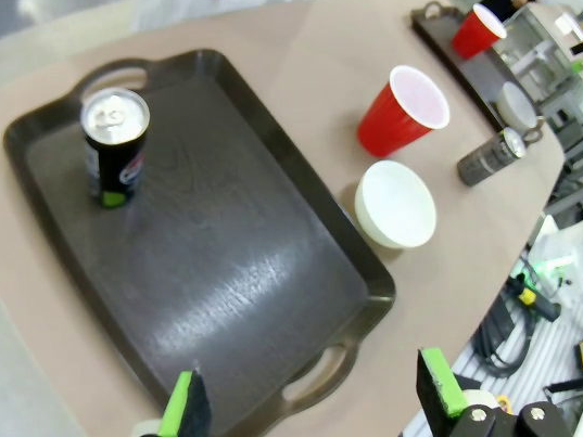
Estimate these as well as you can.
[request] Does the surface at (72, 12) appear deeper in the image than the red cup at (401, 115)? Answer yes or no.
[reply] Yes
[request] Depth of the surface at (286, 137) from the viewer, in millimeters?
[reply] Around 454 millimeters
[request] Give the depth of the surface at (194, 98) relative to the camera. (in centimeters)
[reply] Around 45.3 centimeters
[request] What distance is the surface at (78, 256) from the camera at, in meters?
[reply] Around 0.330 meters
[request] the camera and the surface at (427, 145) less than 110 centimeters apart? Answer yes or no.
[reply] Yes
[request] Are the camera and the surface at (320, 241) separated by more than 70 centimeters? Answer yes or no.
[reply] No
